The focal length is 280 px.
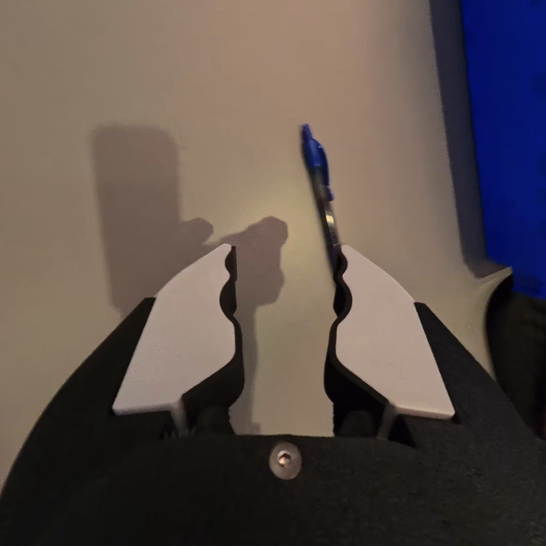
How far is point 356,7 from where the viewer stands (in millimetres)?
181

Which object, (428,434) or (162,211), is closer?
(428,434)

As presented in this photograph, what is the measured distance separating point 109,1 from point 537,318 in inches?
15.93

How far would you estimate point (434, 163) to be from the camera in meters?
0.218

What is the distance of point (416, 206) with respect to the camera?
22.4 centimetres

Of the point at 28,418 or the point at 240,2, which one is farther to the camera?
the point at 28,418

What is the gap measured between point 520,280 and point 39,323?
1.191ft

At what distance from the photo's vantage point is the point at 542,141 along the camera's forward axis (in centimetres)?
16.5

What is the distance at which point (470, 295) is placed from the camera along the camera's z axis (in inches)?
10.00

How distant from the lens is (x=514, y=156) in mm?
187

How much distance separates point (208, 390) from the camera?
0.223ft

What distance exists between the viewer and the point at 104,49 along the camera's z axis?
168 mm

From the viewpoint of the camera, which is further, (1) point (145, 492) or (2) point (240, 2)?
(2) point (240, 2)

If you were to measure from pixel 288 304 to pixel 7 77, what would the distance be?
0.222 meters

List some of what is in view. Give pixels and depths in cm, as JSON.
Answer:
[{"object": "blue pen", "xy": [319, 184], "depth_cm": 19.9}, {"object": "blue bin", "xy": [539, 94], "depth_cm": 15.7}]

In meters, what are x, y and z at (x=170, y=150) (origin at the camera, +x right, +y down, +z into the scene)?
(-0.067, -0.081, 0.187)

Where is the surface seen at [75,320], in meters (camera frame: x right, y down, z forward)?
(-0.137, 0.033, 0.205)

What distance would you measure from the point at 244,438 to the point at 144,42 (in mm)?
218
